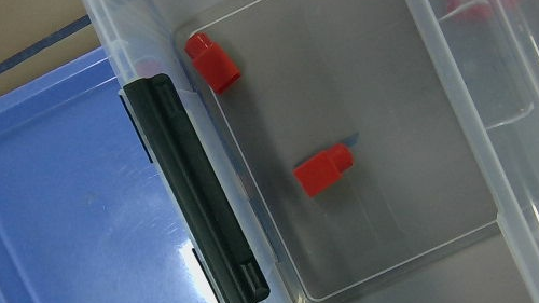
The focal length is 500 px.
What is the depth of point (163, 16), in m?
0.510
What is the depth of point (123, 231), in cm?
52.6
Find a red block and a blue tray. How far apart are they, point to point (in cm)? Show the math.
Red block: pixel (320, 171), depth ≈ 48.2 cm
Blue tray: pixel (67, 221), depth ≈ 52.8 cm
Gap across the image ≈ 26.8 cm
Depth gap = 52.8 - 48.2 = 4.6 cm
Total distance = √(gap across the image² + depth gap²) = √(26.8² + 4.6²) = 27.2 cm
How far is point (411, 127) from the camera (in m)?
0.509
